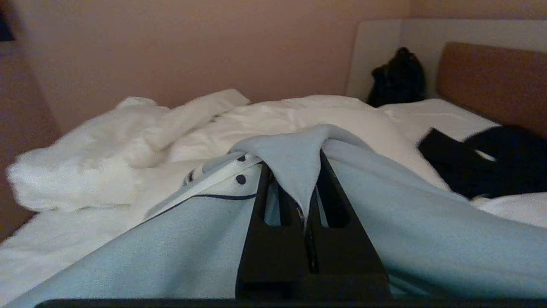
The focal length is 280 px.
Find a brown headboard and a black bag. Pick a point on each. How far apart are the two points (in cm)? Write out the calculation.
Brown headboard: at (490, 77), depth ≈ 130.5 cm
Black bag: at (399, 76), depth ≈ 173.8 cm
Offset across the image ≈ 27.2 cm
Depth offset = 173.8 - 130.5 = 43.3 cm
Distance = √(offset across the image² + depth offset²) = √(27.2² + 43.3²) = 51.1 cm
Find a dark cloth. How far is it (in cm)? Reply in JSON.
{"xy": [511, 176], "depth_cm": 95.5}
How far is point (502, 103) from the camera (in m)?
1.246
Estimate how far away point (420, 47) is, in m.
1.811
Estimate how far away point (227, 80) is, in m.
2.124
